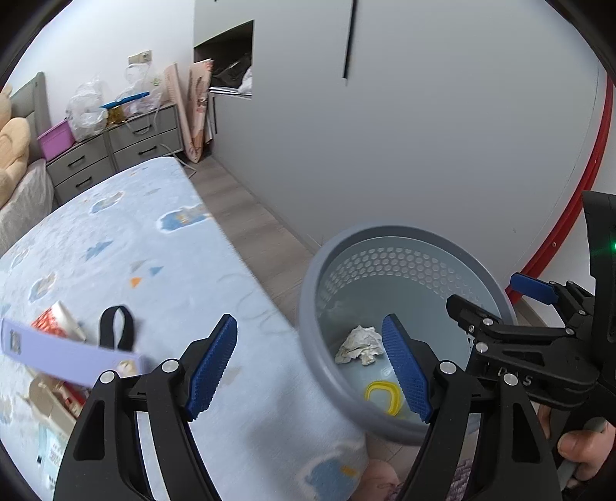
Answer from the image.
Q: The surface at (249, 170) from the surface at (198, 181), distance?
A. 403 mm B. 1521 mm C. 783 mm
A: A
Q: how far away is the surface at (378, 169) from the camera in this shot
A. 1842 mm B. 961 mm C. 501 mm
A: C
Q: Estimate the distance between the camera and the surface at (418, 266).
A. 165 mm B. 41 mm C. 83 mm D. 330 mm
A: D
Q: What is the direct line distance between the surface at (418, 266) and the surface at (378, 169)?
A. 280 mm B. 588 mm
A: A
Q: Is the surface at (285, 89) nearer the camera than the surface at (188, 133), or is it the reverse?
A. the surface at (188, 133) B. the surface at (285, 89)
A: B
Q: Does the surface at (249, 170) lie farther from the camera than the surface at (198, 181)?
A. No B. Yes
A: A
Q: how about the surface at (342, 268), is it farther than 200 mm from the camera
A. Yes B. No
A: A
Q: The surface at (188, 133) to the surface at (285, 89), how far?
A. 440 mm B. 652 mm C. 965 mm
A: C
